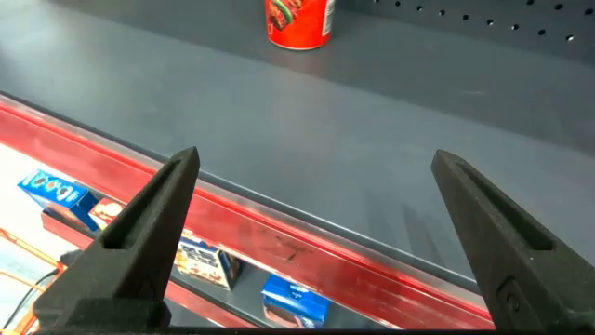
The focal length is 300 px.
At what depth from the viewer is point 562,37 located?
31.4cm

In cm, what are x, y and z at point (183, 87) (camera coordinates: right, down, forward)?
(-9.7, -6.8, 26.2)

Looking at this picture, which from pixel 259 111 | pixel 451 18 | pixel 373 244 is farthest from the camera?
pixel 451 18

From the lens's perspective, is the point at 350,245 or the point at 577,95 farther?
the point at 577,95

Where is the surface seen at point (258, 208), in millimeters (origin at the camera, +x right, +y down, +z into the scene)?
(-24, 26, 191)

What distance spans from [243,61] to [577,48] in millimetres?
344

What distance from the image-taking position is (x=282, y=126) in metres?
0.234

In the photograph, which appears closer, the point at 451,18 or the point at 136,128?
the point at 136,128

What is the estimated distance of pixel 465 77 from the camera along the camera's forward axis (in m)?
0.289

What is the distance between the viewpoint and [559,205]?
0.632 feet

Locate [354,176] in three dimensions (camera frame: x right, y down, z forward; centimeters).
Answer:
(3.9, 0.6, 20.5)

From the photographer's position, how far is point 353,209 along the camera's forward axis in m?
0.186

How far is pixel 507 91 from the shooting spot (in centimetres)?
27.5

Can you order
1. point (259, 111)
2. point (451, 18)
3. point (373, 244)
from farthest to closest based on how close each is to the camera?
1. point (451, 18)
2. point (259, 111)
3. point (373, 244)

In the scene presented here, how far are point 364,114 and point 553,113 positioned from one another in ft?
0.536

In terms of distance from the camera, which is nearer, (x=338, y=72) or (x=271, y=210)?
(x=271, y=210)

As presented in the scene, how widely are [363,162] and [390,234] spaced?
0.058 m

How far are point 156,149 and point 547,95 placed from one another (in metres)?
0.337

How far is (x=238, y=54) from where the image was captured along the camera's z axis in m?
0.300

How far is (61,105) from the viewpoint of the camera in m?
0.242

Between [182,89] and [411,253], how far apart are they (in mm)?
218

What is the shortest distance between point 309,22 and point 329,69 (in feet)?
0.156

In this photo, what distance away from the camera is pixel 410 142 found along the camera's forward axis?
22.8cm
